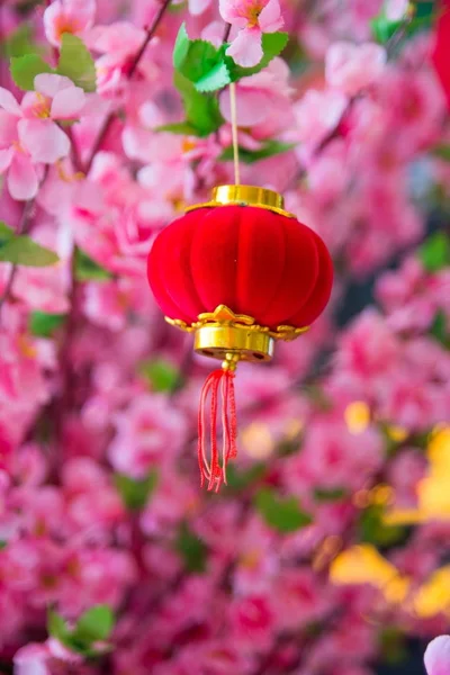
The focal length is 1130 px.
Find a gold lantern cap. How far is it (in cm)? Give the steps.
Location: (234, 335)
Opposite edges: (165, 320), (304, 332)
Size in pixels = √((304 − 165)² + (332 − 320)²) = 140 px
Actual size ≈ 4.8 cm
Depth = focal length × actual size / size in pixels = 1130 × 4.8 / 140 = 38.7 cm
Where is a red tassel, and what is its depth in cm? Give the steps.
Location: (226, 420)
Opposite edges: (210, 489), (227, 358)
Size in pixels = √((227 − 210)² + (489 − 358)²) = 132 px
Actual size ≈ 4.7 cm
Depth = focal length × actual size / size in pixels = 1130 × 4.7 / 132 = 40.2 cm
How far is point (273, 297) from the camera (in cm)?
38.2
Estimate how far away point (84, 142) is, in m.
0.51
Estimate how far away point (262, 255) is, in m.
0.38
